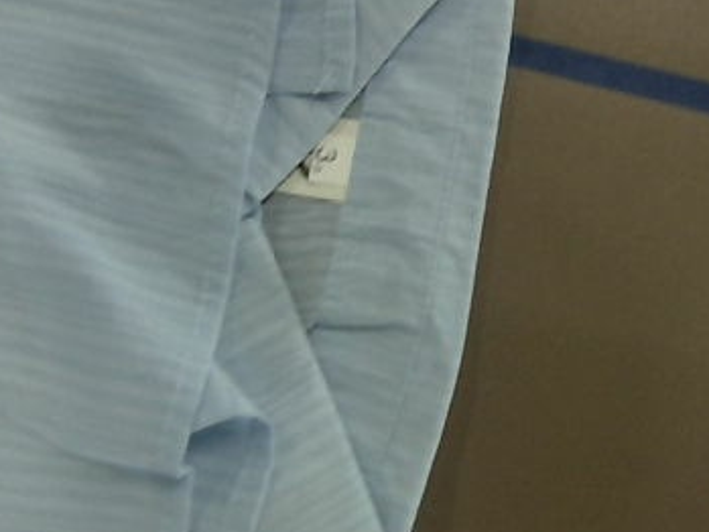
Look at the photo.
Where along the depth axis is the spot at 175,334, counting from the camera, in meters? 0.272
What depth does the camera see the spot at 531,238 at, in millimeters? 275
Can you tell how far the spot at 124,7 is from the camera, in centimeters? 27.9
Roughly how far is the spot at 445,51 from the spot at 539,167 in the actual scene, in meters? 0.044
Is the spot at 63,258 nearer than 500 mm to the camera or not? yes
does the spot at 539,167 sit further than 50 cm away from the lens no
